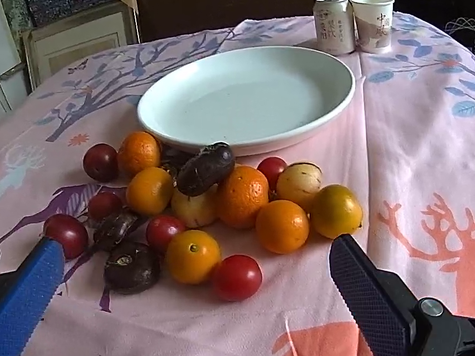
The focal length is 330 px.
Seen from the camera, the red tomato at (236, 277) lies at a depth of 18.8 cm.
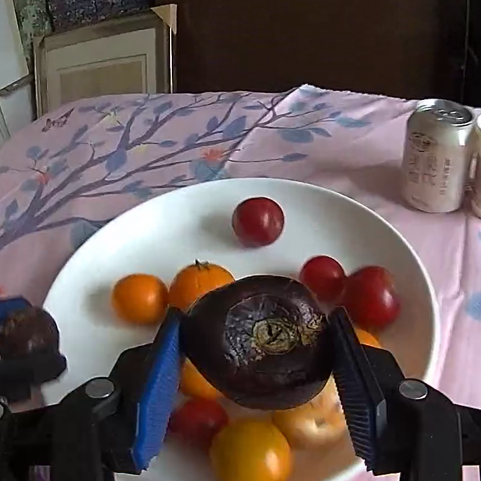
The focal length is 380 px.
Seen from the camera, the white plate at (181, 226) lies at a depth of 32.0 cm.
